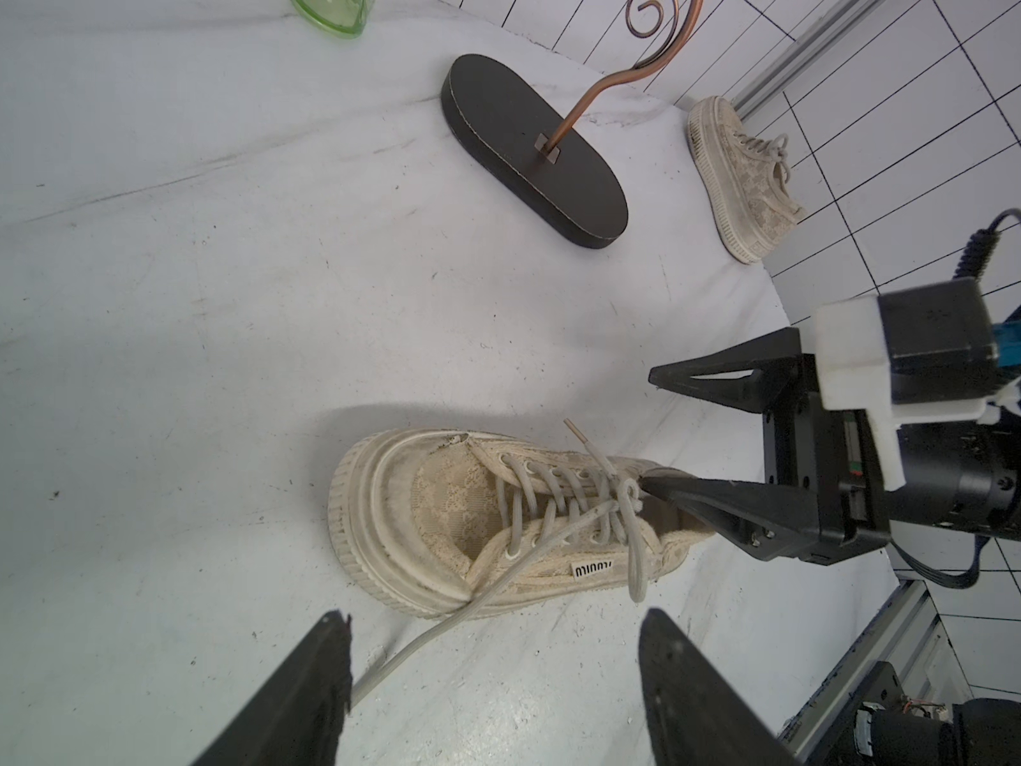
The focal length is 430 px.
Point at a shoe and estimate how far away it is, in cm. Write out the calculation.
Pixel: (745, 171)
Endpoints: (723, 98), (775, 247)
Span in the image = sqrt((775 - 723)^2 + (247 - 98)^2) = 158 px
Actual span: about 23.1 cm
Distance from the camera = focal length * actual span / span in the image = 430 * 23.1 / 158 = 62.9 cm
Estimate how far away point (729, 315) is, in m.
0.549
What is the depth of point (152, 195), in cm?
23.5
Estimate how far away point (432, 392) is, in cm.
28.8
